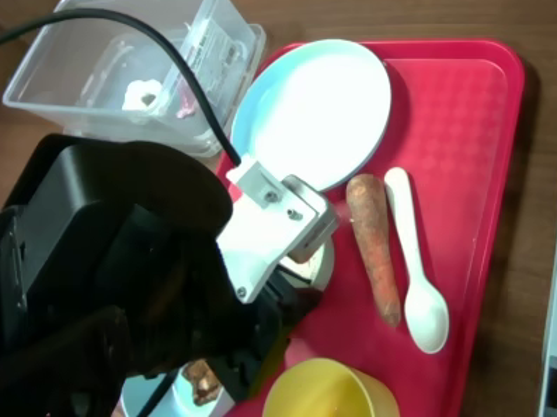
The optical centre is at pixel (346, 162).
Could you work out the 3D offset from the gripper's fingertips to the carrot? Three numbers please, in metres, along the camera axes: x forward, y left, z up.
(0.288, -0.019, 0.001)
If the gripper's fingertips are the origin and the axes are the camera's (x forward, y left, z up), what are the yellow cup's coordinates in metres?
(0.216, 0.017, -0.120)
